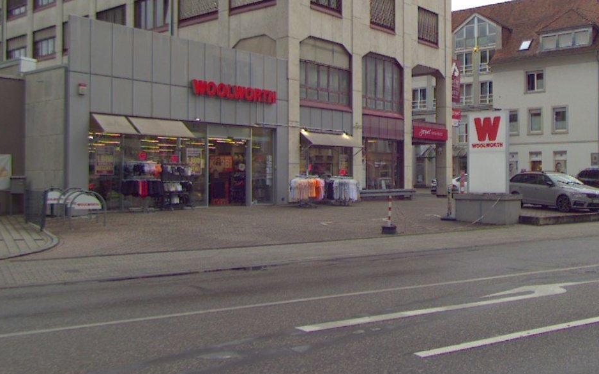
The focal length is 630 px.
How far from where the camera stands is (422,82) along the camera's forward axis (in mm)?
60352

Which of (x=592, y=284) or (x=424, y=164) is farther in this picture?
(x=424, y=164)

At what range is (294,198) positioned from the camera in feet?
85.7

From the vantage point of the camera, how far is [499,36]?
5467 cm

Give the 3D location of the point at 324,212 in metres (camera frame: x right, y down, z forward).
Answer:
(0.89, 0.80, 21.06)

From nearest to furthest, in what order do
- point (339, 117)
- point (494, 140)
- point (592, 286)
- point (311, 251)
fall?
1. point (592, 286)
2. point (311, 251)
3. point (494, 140)
4. point (339, 117)

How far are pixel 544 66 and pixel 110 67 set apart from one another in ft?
134

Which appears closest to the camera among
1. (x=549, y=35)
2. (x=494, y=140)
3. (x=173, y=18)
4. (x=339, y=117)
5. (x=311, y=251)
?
(x=311, y=251)

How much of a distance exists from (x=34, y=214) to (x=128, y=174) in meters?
3.69

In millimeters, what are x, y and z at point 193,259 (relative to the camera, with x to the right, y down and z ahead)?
(-1935, 1289, 11971)

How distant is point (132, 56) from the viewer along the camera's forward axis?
20.5 metres

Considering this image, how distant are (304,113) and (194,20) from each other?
737cm

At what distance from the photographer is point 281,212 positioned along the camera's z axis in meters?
20.4

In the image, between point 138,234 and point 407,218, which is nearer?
point 138,234

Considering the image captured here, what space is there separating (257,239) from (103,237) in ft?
11.4

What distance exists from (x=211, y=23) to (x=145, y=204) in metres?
10.8

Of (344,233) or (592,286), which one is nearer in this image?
(592,286)

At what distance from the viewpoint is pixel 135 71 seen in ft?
67.9

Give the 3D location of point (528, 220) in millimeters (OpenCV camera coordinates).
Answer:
(7202, 1022, 19210)

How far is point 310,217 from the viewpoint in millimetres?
19340

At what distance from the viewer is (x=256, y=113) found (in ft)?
80.8

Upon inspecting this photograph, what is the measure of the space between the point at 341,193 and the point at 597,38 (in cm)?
3305

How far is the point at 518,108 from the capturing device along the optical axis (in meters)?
52.3
